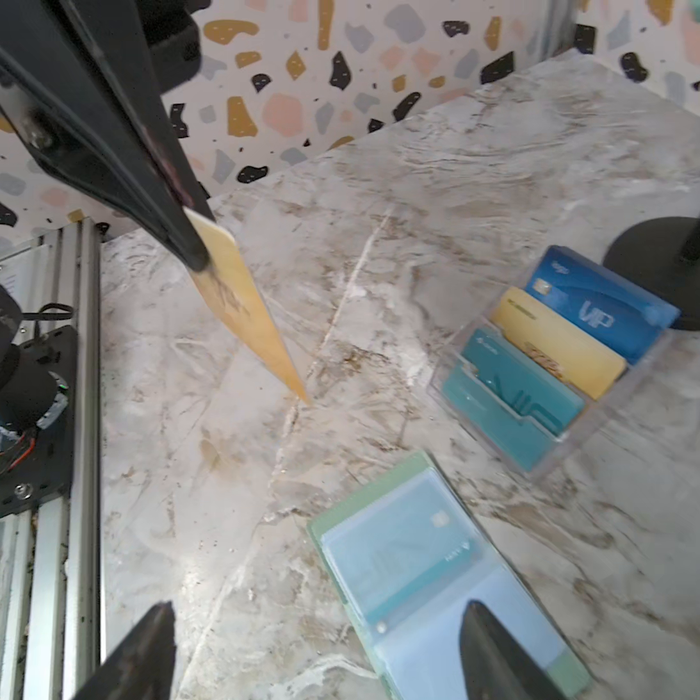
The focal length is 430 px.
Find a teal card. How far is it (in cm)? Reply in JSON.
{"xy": [407, 553], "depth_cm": 28.7}
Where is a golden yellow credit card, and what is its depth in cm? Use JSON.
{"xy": [244, 306], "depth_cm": 13.3}
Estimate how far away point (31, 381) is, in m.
0.396
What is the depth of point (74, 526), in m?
0.359
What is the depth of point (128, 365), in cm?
45.1
